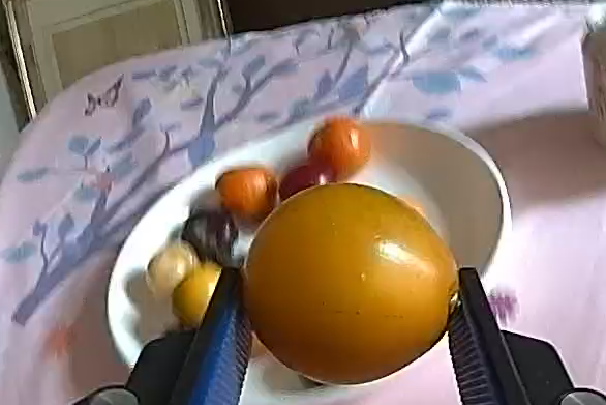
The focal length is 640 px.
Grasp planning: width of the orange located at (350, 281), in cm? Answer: Approx. 3.6 cm.
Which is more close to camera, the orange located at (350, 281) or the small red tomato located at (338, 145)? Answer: The orange.
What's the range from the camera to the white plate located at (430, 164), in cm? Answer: Approx. 43.3 cm.
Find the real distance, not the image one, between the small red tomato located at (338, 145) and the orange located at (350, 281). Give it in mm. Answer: Approx. 344 mm.
